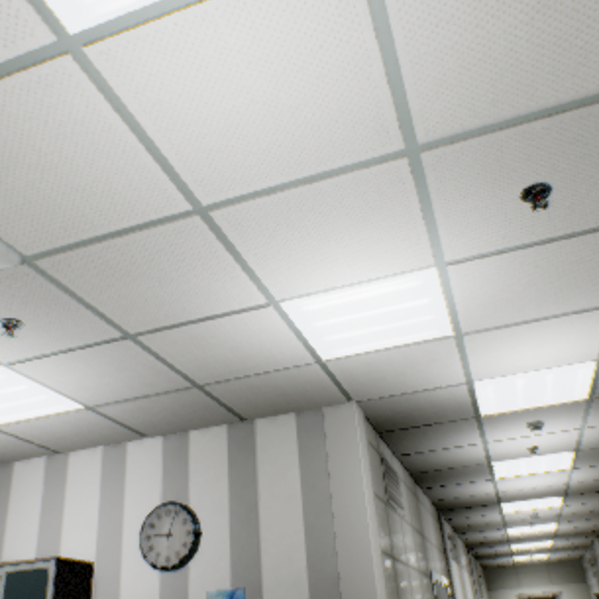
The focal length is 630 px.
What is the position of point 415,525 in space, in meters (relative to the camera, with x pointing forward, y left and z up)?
(7.61, -1.40, -2.76)

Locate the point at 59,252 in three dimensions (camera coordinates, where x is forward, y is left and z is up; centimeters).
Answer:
(319, 123, 24)

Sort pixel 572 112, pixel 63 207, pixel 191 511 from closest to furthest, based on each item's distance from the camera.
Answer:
1. pixel 572 112
2. pixel 63 207
3. pixel 191 511

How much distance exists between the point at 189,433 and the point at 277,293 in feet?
8.76

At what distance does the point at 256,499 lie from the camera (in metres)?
5.36

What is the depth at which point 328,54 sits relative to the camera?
2.26 metres

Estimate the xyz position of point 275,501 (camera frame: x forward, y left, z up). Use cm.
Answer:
(530, 21, -174)

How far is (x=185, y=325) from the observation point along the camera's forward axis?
3.98 metres

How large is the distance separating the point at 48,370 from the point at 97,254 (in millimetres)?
1596

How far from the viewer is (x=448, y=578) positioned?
9.95 m

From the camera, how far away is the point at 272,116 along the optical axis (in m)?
2.49

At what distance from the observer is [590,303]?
13.6ft

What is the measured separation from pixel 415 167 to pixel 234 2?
3.74 ft

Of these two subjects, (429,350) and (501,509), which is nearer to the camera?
(429,350)

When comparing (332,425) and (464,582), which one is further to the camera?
(464,582)

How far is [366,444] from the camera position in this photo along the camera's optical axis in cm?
552

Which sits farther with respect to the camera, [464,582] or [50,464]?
[464,582]

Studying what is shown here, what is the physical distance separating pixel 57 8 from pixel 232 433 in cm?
429

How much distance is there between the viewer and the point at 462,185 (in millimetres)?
2968

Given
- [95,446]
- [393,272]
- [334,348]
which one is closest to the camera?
[393,272]

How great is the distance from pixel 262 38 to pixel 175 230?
1.17 metres

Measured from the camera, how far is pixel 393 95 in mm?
2469

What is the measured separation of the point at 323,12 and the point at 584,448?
6.85m
